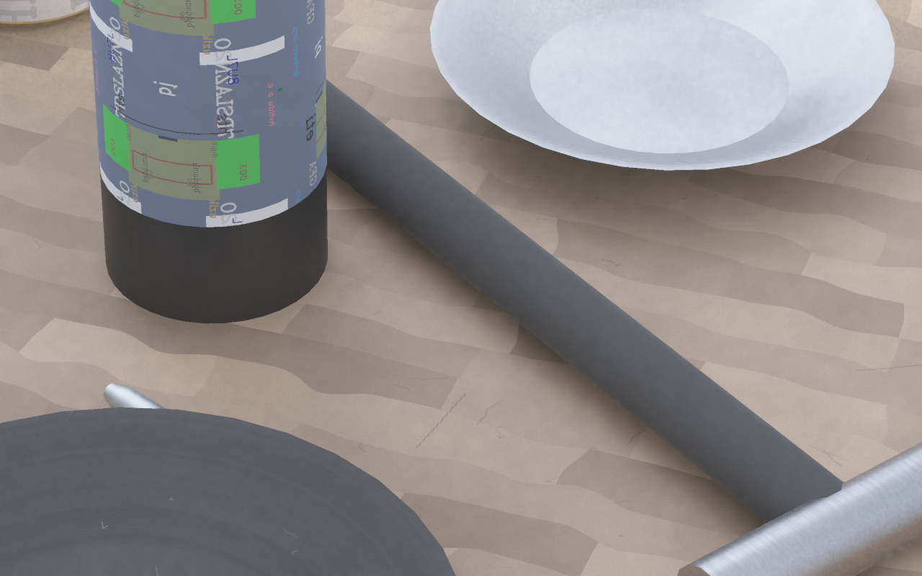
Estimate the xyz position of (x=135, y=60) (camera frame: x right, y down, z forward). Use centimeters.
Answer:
(-10.3, -7.2, 103.7)

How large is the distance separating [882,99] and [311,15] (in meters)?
0.259

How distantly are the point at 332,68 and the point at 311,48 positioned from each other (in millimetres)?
164

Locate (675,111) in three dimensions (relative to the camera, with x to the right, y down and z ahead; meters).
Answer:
(0.078, -0.064, 1.191)

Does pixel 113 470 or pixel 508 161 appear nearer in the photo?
pixel 113 470

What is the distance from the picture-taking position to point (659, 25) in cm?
123.6

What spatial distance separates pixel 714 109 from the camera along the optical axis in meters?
1.192

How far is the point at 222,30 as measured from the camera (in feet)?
3.361

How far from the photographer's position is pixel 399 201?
112.0 cm

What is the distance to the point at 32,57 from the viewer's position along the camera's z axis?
122.0 cm

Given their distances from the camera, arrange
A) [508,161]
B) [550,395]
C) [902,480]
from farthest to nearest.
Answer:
1. [508,161]
2. [550,395]
3. [902,480]

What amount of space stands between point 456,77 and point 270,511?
0.760ft

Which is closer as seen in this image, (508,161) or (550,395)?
(550,395)

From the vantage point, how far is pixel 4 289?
3.633 feet

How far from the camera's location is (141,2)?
102.2 centimetres

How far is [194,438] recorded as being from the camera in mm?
1018

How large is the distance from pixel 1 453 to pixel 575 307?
7.55 inches

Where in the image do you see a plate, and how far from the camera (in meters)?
[666,74], 1.210 meters
